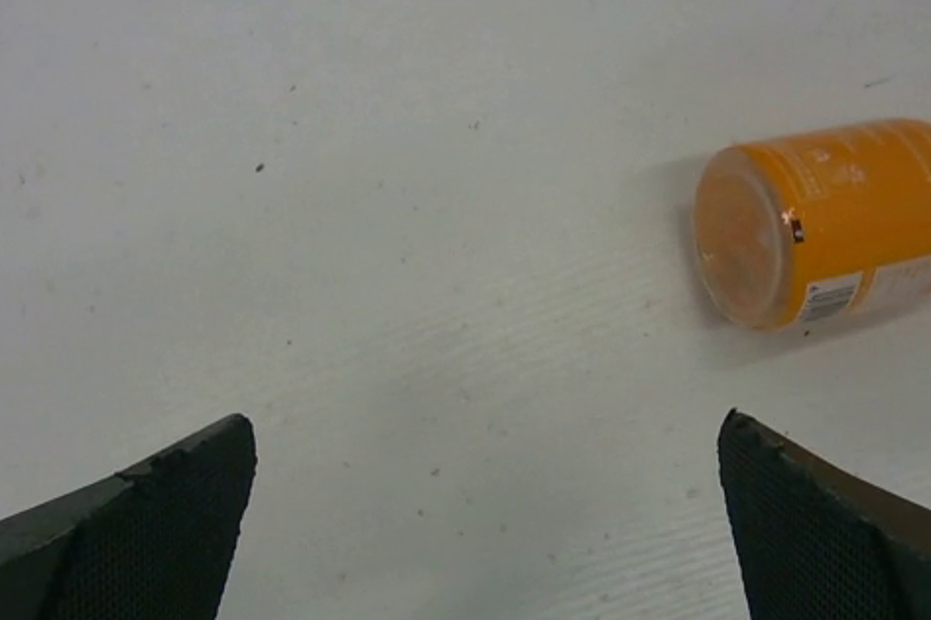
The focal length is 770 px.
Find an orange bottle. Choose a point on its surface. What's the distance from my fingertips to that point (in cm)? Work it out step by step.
Where the fingertips would meet: pixel (478, 469), depth ≈ 14.8 cm
Orange bottle: pixel (829, 223), depth ≈ 22.5 cm
Forward = object depth - fingertip depth = 22.5 - 14.8 = 7.7 cm
Right of the fingertips ≈ 9.9 cm
Down from the fingertips ≈ -6.0 cm
Distance = sqrt(forward^2 + right^2 + down^2) = sqrt(7.7^2 + 9.9^2 + (-6.0)^2) = 13.9 cm
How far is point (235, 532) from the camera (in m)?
0.143
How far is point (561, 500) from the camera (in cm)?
28.1
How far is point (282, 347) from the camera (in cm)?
28.7
